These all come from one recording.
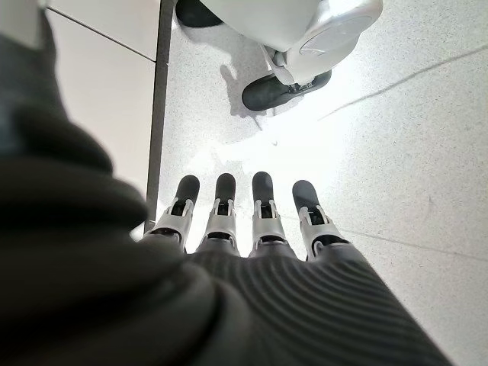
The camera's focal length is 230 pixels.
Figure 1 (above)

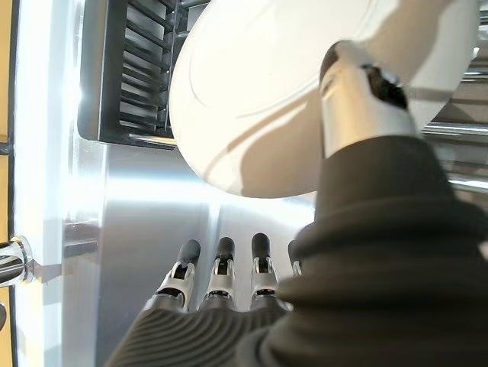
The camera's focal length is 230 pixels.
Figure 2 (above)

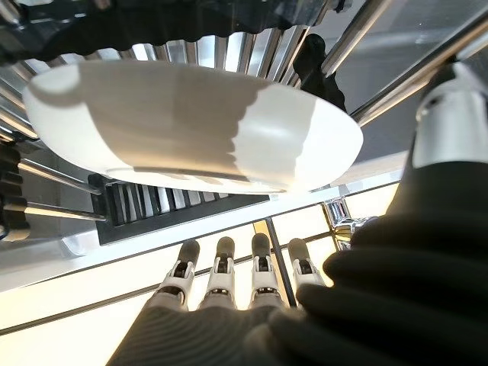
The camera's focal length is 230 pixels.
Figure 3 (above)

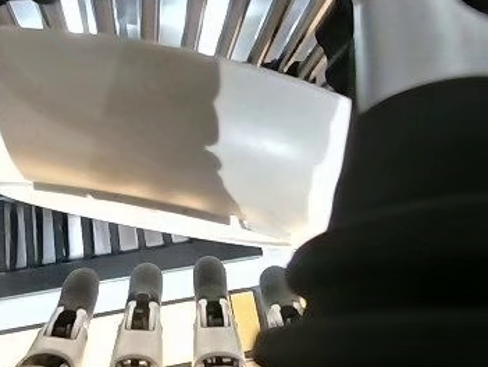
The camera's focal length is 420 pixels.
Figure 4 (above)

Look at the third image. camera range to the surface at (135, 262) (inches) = 16.0
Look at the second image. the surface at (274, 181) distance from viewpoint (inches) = 5.0
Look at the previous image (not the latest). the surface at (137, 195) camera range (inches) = 10.6
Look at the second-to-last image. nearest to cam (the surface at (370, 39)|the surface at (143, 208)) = surface at (143, 208)
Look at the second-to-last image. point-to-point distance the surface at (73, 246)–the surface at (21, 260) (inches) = 2.3
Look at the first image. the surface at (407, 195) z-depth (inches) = 18.5
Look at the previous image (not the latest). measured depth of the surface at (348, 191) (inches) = 13.9
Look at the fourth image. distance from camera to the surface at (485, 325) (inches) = 2.0
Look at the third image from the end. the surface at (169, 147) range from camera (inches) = 8.8
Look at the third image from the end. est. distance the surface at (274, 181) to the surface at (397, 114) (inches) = 2.7
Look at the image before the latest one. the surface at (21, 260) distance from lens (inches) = 8.3
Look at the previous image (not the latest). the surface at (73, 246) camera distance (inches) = 10.6
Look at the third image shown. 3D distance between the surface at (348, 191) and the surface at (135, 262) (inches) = 14.7
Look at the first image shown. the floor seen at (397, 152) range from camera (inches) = 18.1
